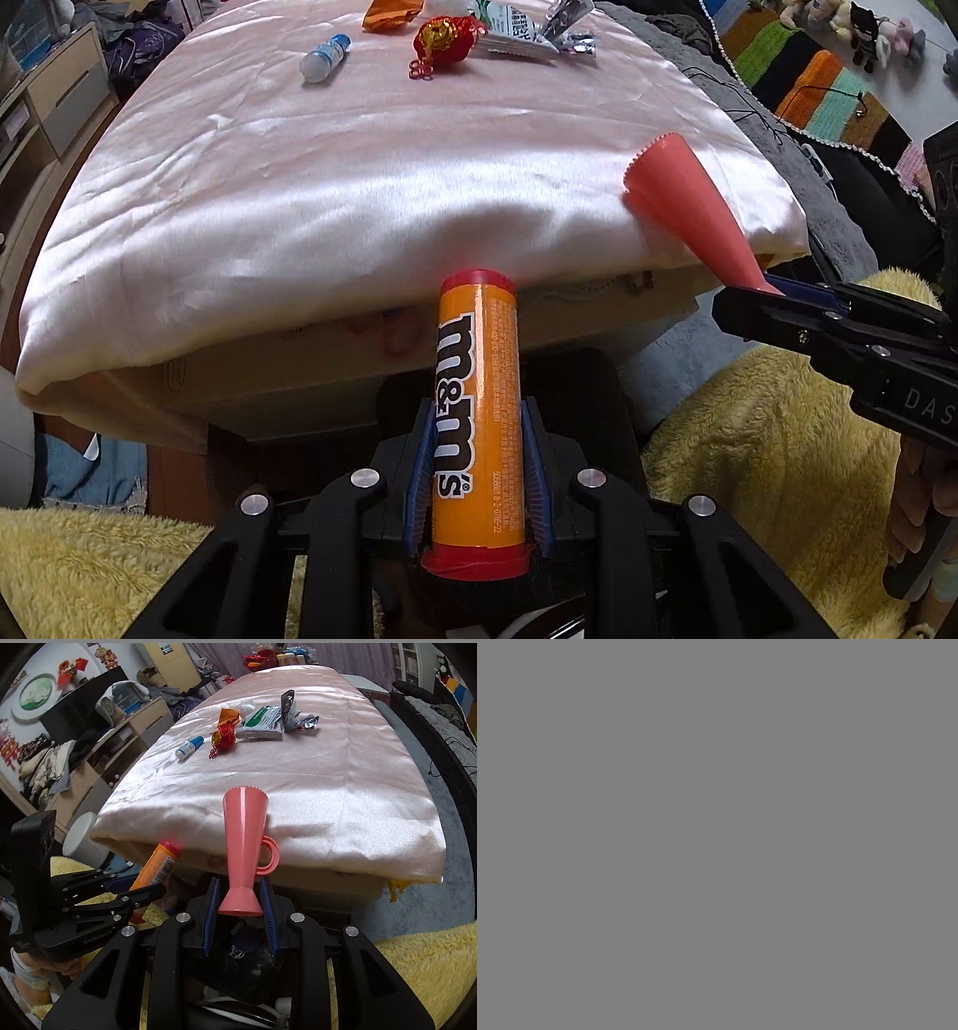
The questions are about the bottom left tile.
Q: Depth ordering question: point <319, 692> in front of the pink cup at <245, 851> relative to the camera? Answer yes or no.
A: No.
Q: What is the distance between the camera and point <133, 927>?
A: 6.5 centimeters.
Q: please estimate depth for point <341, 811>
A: 13.0 centimeters.
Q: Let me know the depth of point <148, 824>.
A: 21.4 centimeters.
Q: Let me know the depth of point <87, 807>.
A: 97.1 centimeters.
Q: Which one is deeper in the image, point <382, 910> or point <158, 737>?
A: Point <158, 737>.
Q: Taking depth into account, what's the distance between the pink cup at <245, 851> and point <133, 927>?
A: 7.8 centimeters.
